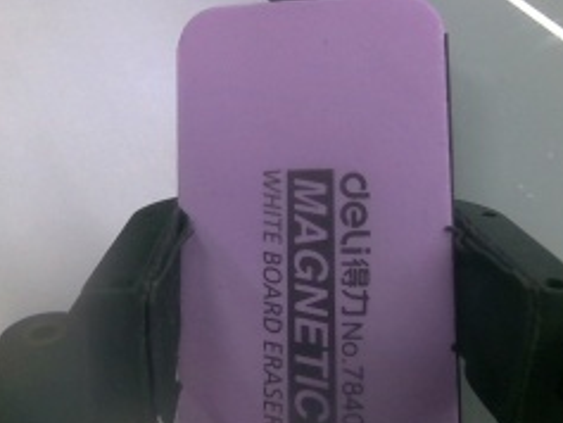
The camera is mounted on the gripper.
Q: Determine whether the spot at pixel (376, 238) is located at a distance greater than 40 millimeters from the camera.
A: yes
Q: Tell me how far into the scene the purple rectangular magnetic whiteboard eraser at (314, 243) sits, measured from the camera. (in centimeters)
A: Looks like 8.2 centimeters.
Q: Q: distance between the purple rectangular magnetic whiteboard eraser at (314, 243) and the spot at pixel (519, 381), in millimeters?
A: My estimate is 34 millimeters.
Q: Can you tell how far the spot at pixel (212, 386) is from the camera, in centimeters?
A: The depth is 8.2 centimeters.
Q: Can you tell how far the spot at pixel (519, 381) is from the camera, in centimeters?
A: I'd estimate 7.0 centimeters.
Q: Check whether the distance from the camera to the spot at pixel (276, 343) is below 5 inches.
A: yes
